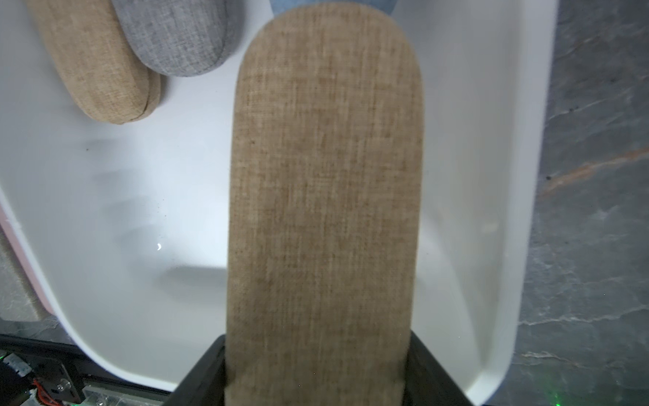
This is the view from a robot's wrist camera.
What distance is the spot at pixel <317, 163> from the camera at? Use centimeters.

7 centimeters

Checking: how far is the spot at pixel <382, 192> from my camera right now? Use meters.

0.07 meters

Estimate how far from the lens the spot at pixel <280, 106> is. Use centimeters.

6 centimeters

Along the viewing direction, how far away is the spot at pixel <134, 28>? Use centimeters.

12 centimeters

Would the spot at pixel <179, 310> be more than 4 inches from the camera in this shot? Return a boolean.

true

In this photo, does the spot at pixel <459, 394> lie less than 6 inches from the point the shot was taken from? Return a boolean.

true

